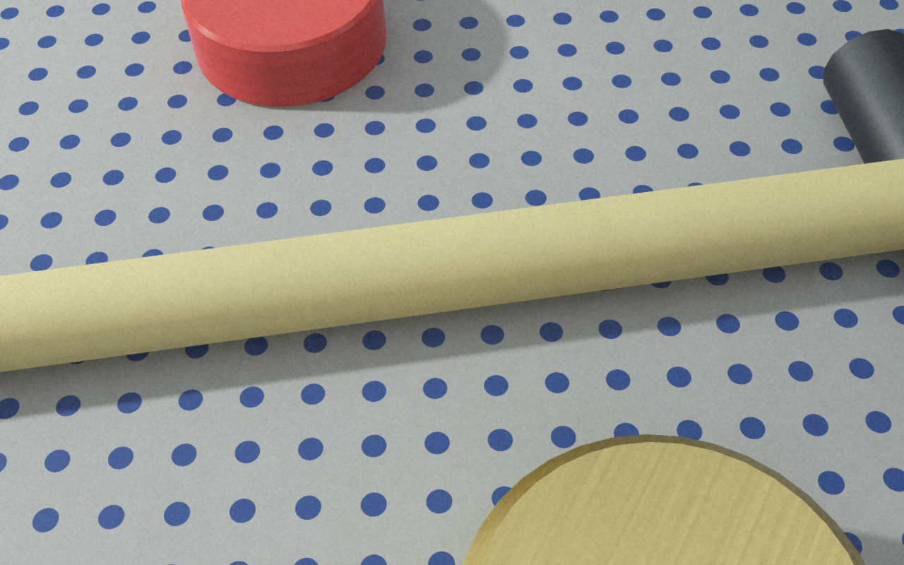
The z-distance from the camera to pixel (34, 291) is 27 centimetres.
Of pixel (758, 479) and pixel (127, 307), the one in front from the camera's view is pixel (758, 479).
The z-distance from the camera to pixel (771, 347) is 28 centimetres.
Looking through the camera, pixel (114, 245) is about 31 centimetres away.
